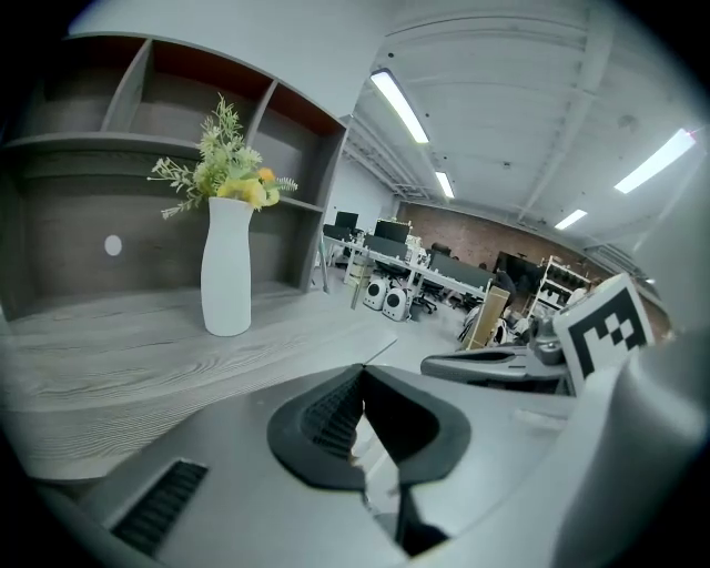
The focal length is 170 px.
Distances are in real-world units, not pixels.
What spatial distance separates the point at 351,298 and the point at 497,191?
4.04 metres

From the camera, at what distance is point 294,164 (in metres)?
0.46

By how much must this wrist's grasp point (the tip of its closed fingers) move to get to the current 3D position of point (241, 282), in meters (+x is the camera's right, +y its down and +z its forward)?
(-0.211, -0.055, 0.150)

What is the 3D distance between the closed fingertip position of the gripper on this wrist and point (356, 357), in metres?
0.23

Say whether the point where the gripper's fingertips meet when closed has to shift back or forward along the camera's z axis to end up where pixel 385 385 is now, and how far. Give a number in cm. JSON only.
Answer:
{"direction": "back", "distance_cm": 3.2}

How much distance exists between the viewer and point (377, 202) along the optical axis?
16.062 feet

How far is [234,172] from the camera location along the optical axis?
18.2 centimetres

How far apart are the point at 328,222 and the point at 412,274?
102.58 inches

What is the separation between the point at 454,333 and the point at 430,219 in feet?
12.59

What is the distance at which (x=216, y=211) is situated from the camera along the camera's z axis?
196mm

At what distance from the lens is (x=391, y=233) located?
2669mm

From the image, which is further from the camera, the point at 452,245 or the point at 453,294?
the point at 452,245

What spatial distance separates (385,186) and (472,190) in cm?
258.4

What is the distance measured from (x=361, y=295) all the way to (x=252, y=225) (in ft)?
8.06

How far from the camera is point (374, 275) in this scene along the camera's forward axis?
3.58 m

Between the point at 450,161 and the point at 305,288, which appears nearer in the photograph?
the point at 305,288

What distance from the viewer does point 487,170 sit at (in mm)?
2356

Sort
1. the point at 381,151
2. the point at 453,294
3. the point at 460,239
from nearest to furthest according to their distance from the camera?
1. the point at 381,151
2. the point at 453,294
3. the point at 460,239

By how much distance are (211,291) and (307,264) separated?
0.34 metres

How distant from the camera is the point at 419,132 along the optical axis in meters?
1.63

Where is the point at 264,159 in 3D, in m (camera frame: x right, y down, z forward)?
(-0.271, -0.364, 0.388)

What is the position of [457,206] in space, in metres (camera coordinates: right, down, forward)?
(3.000, -2.278, 4.316)

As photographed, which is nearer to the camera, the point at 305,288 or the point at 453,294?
the point at 305,288

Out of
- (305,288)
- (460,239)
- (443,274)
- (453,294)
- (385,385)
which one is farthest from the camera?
(460,239)

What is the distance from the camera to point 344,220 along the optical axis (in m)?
3.45

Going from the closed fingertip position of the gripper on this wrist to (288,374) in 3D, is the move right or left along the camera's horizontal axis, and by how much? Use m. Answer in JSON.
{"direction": "left", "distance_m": 0.115}

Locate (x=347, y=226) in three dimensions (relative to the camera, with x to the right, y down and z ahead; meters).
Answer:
(-0.194, -1.175, 3.390)
